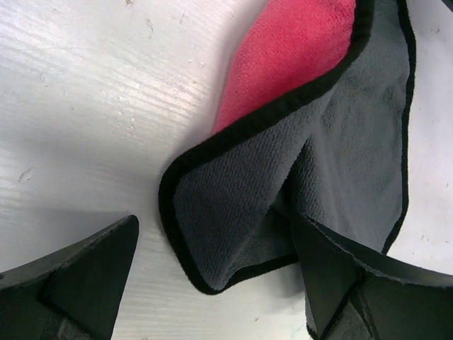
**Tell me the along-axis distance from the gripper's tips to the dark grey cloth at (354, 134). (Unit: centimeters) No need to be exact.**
approx. 8 cm

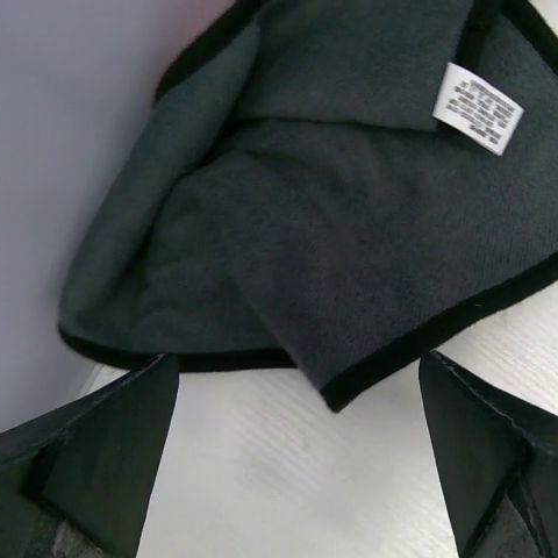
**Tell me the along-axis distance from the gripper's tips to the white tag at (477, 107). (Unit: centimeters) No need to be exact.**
approx. 8 cm

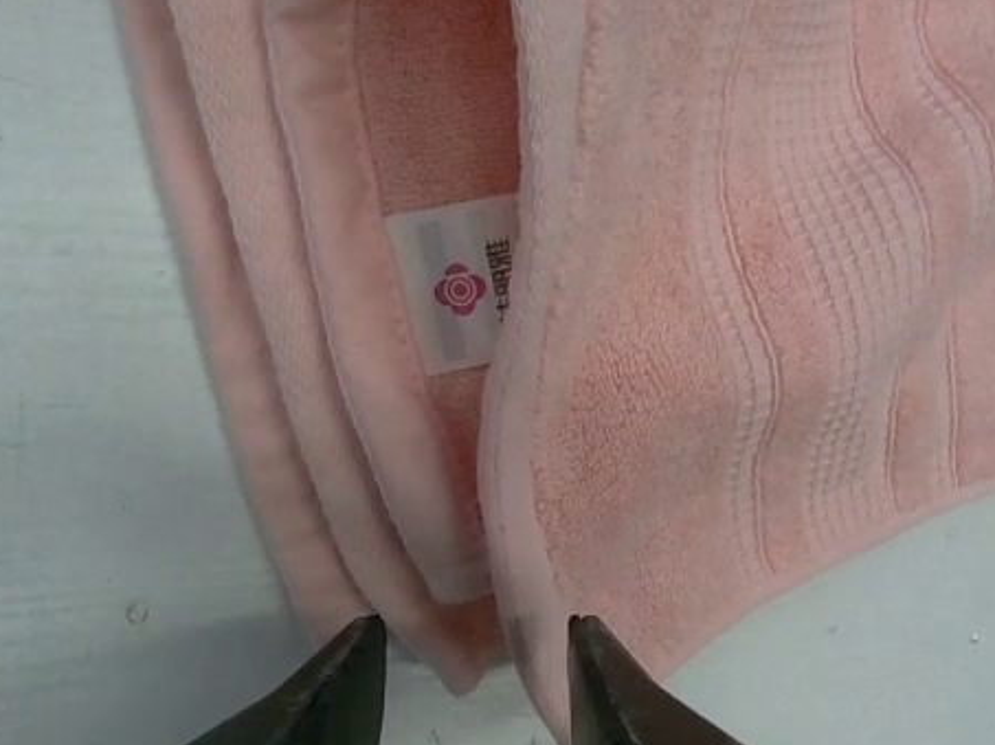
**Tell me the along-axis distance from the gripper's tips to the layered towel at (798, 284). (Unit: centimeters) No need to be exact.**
approx. 7 cm

